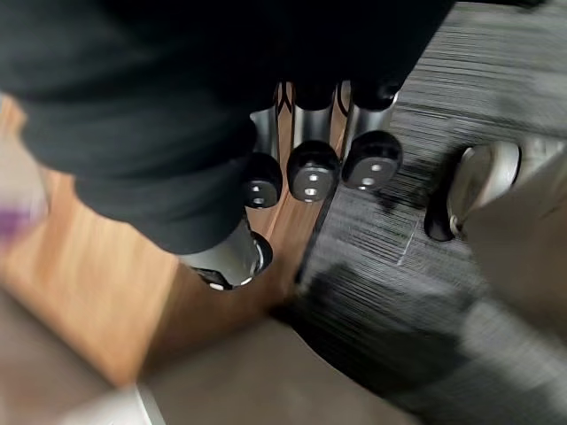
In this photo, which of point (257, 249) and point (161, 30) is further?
point (257, 249)

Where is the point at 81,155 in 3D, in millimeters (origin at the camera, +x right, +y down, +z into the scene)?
(-38, -13, 52)

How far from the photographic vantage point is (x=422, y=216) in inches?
22.06

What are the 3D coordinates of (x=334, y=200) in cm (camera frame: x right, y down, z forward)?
(13.8, -5.3, 63.8)

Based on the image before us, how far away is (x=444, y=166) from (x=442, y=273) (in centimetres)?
21.7

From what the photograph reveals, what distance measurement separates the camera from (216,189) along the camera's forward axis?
0.067 m

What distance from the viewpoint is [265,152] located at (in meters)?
0.111

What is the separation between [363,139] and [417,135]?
548 millimetres

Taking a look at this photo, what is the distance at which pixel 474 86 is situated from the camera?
512 mm

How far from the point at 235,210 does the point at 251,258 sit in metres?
0.040

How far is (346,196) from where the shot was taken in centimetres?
62.4

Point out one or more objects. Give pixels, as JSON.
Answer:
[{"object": "wooden nightstand", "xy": [89, 266]}]

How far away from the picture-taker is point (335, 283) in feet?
2.096

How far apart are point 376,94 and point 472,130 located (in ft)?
1.838

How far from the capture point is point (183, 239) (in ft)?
0.248

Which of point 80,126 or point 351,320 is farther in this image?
point 351,320

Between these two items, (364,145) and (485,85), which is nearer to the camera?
(364,145)

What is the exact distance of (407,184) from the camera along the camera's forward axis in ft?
1.860
